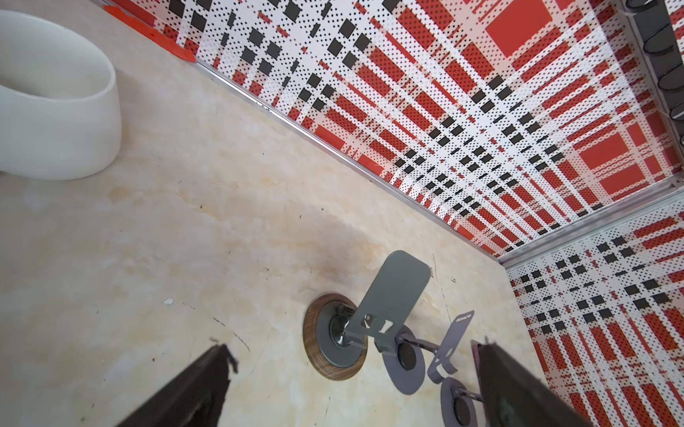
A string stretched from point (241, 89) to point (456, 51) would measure 38 cm.
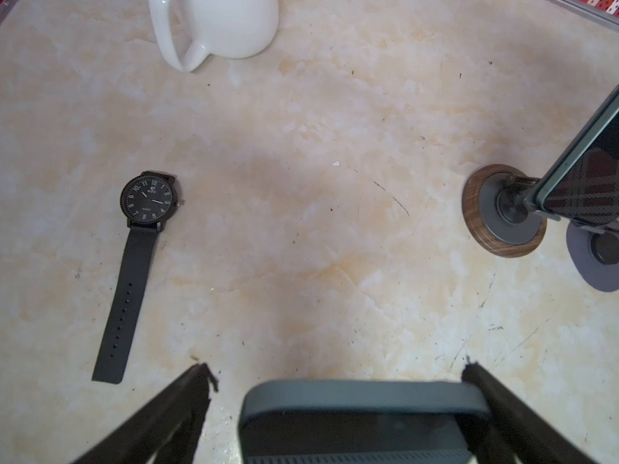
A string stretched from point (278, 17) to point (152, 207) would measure 21 cm.
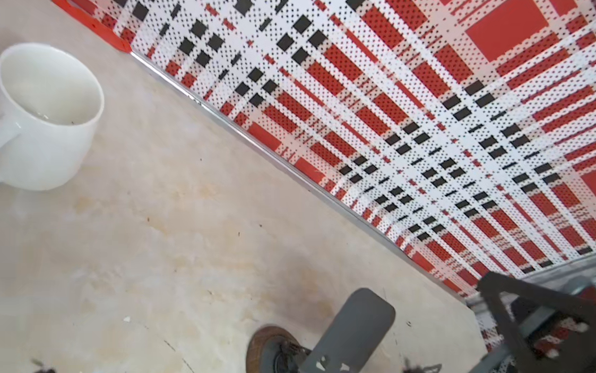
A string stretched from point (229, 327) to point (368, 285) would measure 32 cm.
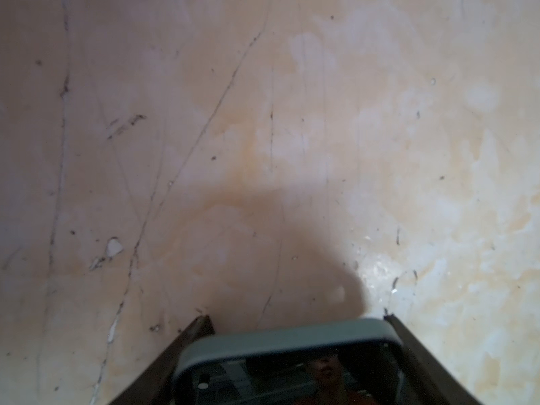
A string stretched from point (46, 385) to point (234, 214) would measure 10 cm.
